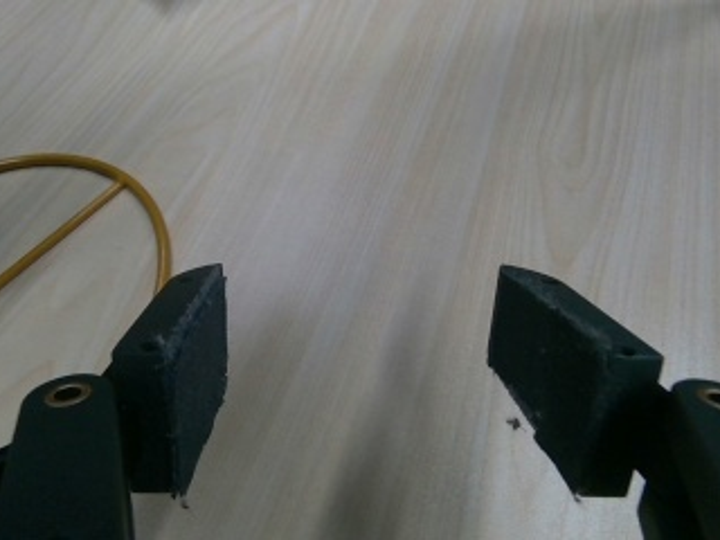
<question>How much farther than the spot at pixel 95,163 is the spot at pixel 120,66 from the camera in meters?</question>
<answer>0.045 m</answer>
<question>What's the z-distance of the spot at pixel 583,100 from the camera in meters?</question>
<answer>0.236 m</answer>
<question>Distance to the spot at pixel 221,340 exceeds distance to the spot at pixel 709,388 by how much in meters?</question>
<answer>0.022 m</answer>
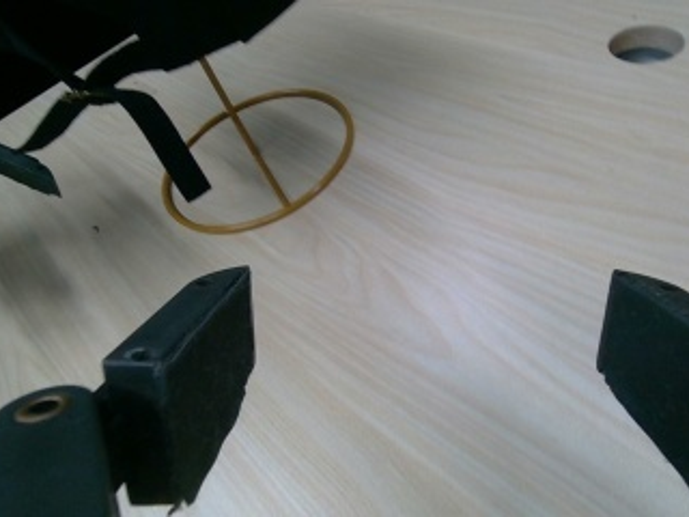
<question>How much farther than the spot at pixel 649,369 is the spot at pixel 300,26 from the camera in meters?</question>
<answer>0.402 m</answer>
<question>What's the z-distance of the spot at pixel 612,462 from the camera in meters?</question>
<answer>0.184 m</answer>
<question>Distance to the spot at pixel 274,188 exceeds distance to the spot at pixel 644,231 by how much in meters?</question>
<answer>0.108 m</answer>
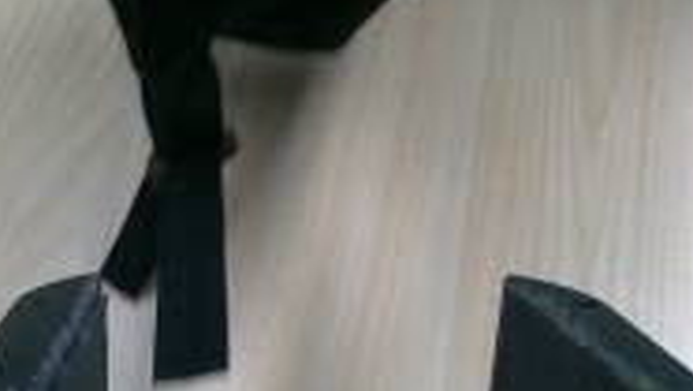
<question>What's the z-distance of the spot at pixel 516,292 from the camera in meters?</question>
<answer>0.100 m</answer>
